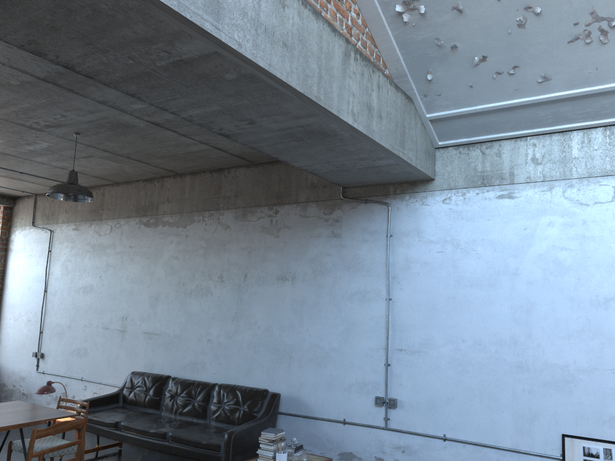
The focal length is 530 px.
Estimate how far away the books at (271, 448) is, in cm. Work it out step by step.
Edges: (260, 445), (281, 445)
True size ≈ 21.5 cm
Size in the image = 281 − 260 = 21 px
Distance from the camera = focal length × true size / size in the image = 530 × 21.5 / 21 = 542.6 cm
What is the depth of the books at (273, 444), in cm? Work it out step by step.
Edges: (259, 444), (284, 442)
True size ≈ 25.5 cm
Size in the image = √((284 − 259)² + (444 − 442)²) = 25 px
Distance from the camera = focal length × true size / size in the image = 530 × 25.5 / 25 = 540.6 cm
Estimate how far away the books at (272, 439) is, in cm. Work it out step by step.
Edges: (258, 439), (286, 439)
True size ≈ 27.9 cm
Size in the image = 286 − 258 = 28 px
Distance from the camera = focal length × true size / size in the image = 530 × 27.9 / 28 = 528.1 cm
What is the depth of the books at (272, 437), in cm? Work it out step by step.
Edges: (260, 436), (284, 436)
True size ≈ 24.5 cm
Size in the image = 284 − 260 = 24 px
Distance from the camera = focal length × true size / size in the image = 530 × 24.5 / 24 = 541.0 cm
